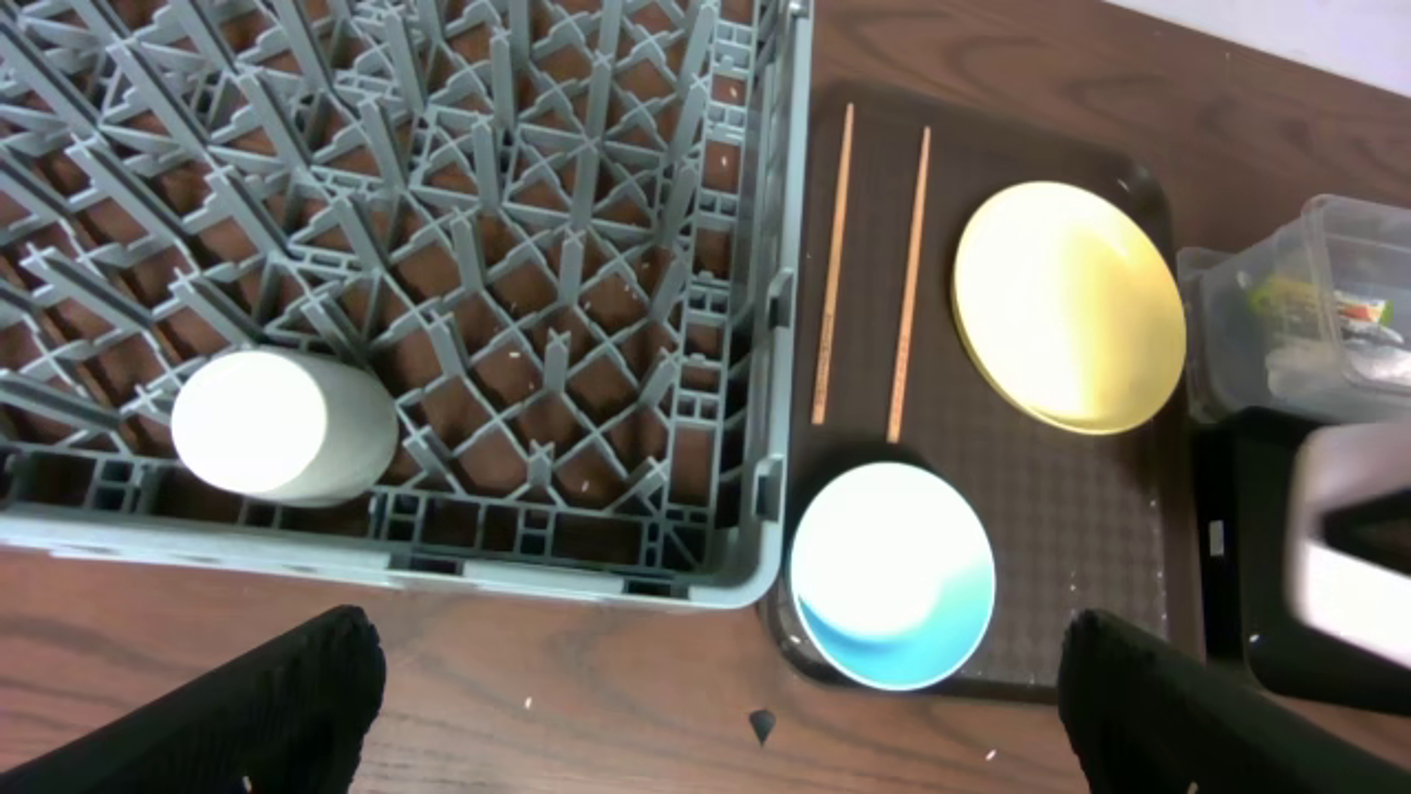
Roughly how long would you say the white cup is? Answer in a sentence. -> The span of the white cup along its longest direction is 101 millimetres.
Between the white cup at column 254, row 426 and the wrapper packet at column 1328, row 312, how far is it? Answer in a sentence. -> In the real scene, the wrapper packet and the white cup are separated by 585 millimetres, point to point.
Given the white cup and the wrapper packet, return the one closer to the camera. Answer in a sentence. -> Of the white cup and the wrapper packet, the shallower in depth is the white cup.
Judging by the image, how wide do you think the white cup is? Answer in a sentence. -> To fit around the white cup, the fingers should spread 61 millimetres.
